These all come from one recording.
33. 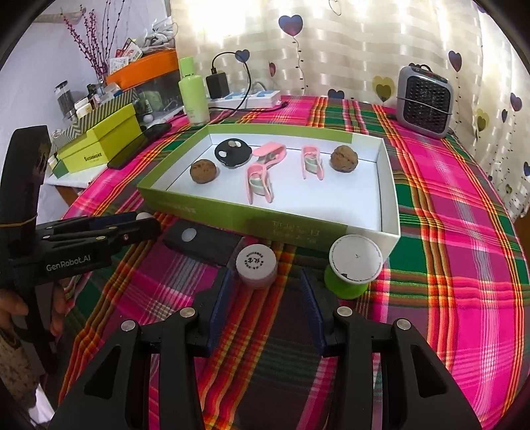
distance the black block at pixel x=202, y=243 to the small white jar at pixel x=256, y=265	4 centimetres
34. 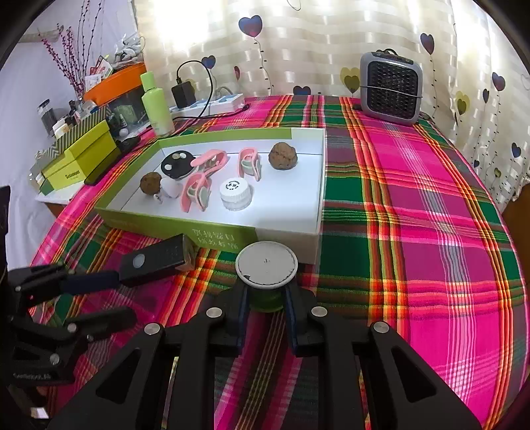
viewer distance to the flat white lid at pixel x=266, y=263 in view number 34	11 centimetres
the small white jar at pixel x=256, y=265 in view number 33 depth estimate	13 centimetres
